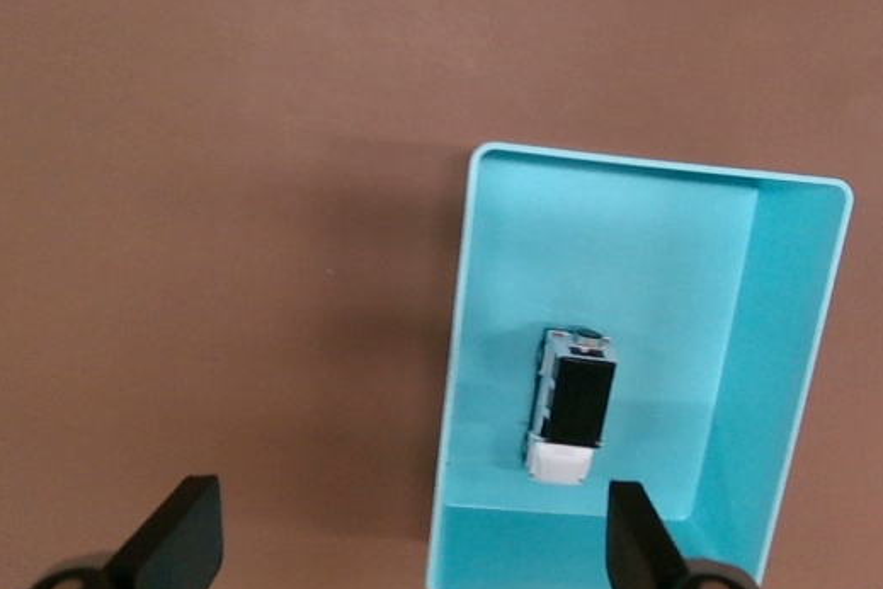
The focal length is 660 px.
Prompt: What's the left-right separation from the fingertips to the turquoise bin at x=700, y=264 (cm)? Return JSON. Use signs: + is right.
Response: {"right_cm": 20.2}

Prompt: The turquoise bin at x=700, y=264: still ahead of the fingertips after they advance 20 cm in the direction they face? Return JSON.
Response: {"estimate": true}

